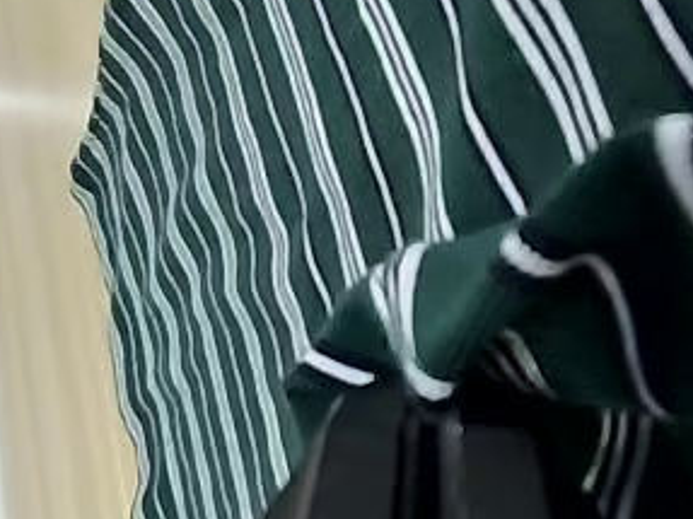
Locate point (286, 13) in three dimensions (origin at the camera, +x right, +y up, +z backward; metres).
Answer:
(-0.015, 0.063, -0.196)

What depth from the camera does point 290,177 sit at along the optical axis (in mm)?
195

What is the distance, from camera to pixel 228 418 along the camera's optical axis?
0.236 m

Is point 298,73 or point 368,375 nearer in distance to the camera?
point 368,375

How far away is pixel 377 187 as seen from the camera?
0.159 metres

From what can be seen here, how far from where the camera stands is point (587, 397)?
7.3 centimetres

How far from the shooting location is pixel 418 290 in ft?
0.272

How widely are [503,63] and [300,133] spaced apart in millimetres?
81

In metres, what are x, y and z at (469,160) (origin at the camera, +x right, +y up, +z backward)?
(0.021, 0.017, -0.124)

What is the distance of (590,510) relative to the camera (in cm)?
6.4

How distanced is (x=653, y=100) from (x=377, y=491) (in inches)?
2.64

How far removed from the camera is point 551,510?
2.50 inches

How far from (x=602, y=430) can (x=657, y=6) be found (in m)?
0.059

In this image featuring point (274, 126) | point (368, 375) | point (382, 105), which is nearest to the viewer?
point (368, 375)

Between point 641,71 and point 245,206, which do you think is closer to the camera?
point 641,71

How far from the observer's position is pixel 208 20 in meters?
0.239

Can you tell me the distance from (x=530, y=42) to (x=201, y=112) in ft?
0.504

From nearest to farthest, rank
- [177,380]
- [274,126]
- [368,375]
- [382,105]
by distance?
[368,375] < [382,105] < [274,126] < [177,380]

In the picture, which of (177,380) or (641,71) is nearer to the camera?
(641,71)

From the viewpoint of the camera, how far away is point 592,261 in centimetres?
6.8

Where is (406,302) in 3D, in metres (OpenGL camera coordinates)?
(0.007, -0.005, -0.084)

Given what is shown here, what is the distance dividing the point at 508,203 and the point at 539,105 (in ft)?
0.053

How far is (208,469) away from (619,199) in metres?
0.216
